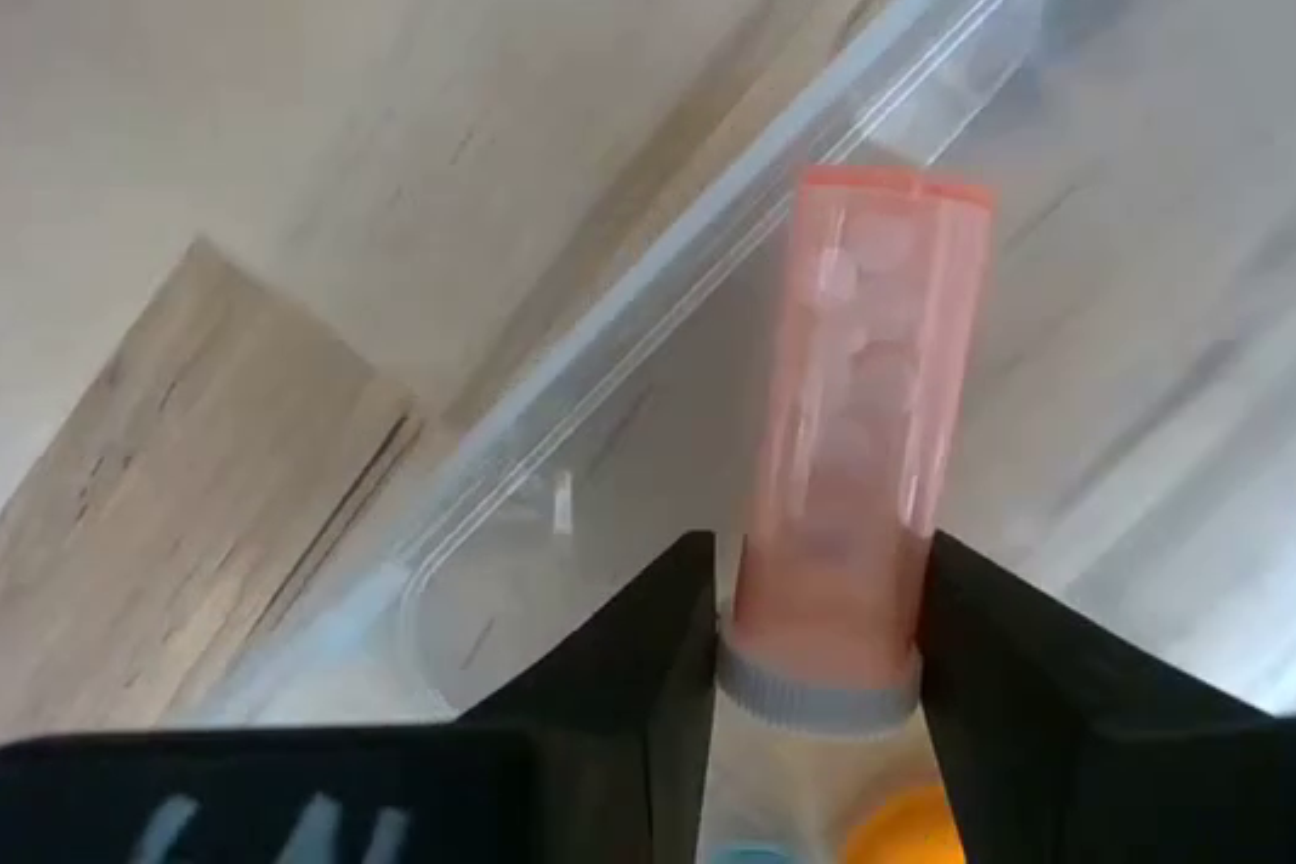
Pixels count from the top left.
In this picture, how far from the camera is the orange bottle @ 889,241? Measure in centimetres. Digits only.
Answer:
8.4
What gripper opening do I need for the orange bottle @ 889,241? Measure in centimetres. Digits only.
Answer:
2.0
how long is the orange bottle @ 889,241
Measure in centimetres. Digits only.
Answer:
6.2
